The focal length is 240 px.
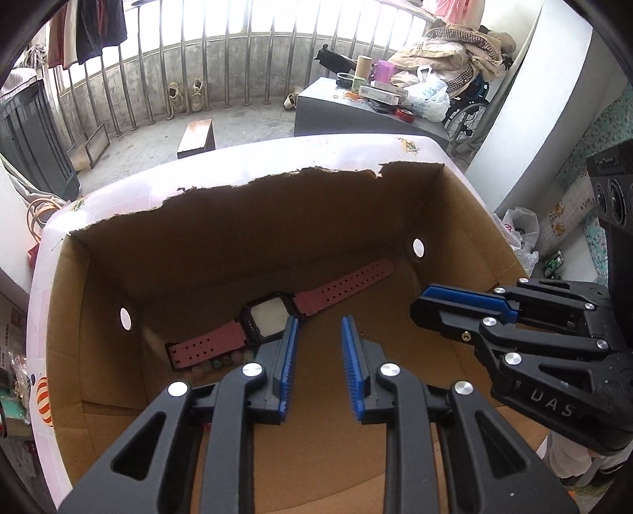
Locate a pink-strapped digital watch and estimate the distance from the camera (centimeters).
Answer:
(269,316), 18.9 centimeters

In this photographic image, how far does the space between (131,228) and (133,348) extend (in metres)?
0.102

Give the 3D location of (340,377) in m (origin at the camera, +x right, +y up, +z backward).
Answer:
(0.020, -0.091, -0.185)

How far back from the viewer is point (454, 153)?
4.054 feet

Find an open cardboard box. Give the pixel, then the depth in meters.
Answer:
[237, 189], 0.135 meters

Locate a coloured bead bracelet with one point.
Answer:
[221,361]

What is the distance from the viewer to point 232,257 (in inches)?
7.26

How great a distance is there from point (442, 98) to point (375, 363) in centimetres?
104.4

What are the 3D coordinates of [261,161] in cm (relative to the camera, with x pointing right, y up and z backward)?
(-7.7, 14.7, -31.4)

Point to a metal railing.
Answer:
(227, 60)

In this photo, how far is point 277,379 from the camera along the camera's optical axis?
77 mm

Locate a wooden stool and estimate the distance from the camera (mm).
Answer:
(196, 136), 863 mm

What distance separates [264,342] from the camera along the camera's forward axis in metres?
0.180

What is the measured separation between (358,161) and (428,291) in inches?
10.87

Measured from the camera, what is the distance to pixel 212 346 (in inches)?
6.80

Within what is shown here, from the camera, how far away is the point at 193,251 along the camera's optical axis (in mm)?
161

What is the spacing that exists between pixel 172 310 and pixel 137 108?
1858 mm

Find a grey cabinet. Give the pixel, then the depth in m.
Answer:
(317,107), 0.699 m

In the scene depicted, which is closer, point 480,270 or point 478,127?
point 480,270

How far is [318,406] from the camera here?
0.171m

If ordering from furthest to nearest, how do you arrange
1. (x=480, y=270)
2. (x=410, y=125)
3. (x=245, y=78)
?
(x=245, y=78) → (x=410, y=125) → (x=480, y=270)

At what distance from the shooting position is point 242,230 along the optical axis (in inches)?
6.47

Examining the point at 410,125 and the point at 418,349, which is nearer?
the point at 418,349
